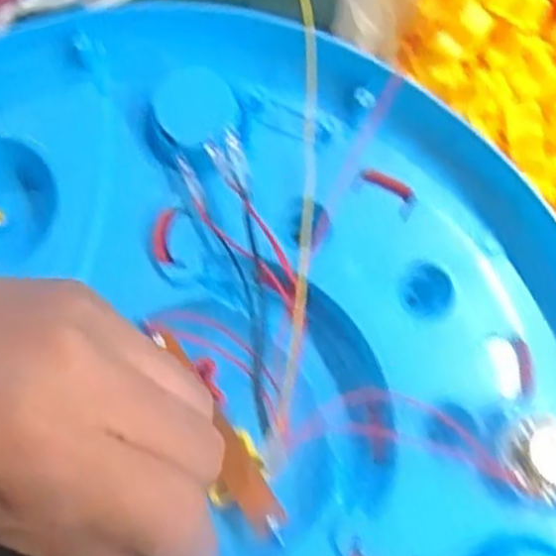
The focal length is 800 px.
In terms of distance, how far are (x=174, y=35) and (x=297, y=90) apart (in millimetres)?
52

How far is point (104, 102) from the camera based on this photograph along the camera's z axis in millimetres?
307

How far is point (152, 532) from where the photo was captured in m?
0.189

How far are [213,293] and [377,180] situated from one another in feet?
0.249

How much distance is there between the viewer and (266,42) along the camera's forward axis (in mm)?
303

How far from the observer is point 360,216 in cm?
30.4

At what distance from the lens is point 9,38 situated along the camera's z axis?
0.288 meters

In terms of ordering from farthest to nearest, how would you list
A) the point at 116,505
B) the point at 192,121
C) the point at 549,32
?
the point at 549,32
the point at 192,121
the point at 116,505

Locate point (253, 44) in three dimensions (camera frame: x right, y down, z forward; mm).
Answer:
(-10, -91, 304)

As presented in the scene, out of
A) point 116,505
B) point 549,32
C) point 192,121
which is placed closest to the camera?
point 116,505

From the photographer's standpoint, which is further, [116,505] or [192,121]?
[192,121]

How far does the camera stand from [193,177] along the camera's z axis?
0.298 metres

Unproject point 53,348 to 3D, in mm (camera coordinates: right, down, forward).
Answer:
(-55, 17, 189)

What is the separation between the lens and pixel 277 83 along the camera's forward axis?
12.18 inches

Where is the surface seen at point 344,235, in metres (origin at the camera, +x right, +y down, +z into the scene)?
(0.024, -0.016, 0.302)

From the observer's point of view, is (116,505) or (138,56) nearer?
(116,505)

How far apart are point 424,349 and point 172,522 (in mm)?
135

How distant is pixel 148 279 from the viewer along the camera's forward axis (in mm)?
296

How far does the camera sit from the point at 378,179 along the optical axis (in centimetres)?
30.7

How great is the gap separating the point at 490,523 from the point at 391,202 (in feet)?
0.385

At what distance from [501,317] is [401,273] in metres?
0.039

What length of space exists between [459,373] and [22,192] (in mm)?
183
